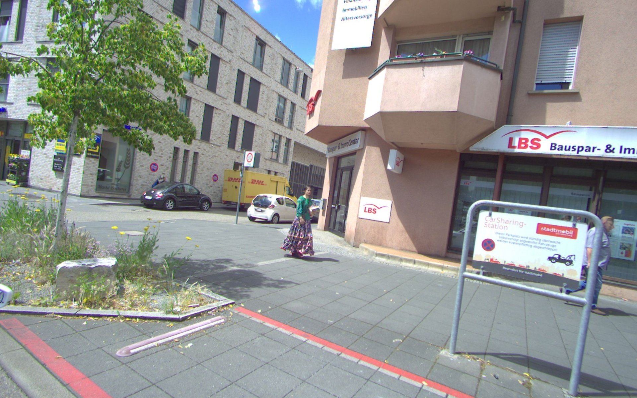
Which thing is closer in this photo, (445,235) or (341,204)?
(445,235)

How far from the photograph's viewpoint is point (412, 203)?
30.6 feet

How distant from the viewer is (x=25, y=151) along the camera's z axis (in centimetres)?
1931

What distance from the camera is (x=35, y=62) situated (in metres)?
4.39

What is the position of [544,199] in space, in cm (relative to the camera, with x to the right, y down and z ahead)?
(552, -20, 804)

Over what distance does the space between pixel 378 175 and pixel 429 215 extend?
6.10 feet

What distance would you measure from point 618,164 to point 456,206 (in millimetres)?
3480

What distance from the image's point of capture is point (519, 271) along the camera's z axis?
3.24m

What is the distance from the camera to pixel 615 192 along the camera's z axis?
25.2ft

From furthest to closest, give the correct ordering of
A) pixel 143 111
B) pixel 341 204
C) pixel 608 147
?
pixel 341 204 → pixel 608 147 → pixel 143 111

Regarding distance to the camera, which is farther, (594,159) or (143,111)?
(594,159)

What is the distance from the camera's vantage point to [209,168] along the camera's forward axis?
23838 millimetres

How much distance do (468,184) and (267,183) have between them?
16670 mm

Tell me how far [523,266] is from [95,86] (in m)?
6.10

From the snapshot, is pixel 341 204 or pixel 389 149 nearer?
pixel 389 149

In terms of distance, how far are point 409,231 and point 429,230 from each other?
1.83ft

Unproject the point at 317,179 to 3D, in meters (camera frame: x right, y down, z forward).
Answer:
(-0.43, -3.90, 46.37)

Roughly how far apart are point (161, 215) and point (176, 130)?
1098cm

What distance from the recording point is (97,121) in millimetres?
4944

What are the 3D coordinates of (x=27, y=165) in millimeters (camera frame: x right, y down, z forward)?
(-19523, -2697, 21868)

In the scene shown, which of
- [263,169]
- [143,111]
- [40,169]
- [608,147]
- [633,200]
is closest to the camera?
[143,111]

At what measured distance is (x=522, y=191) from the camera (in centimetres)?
833

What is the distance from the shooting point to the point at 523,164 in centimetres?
813
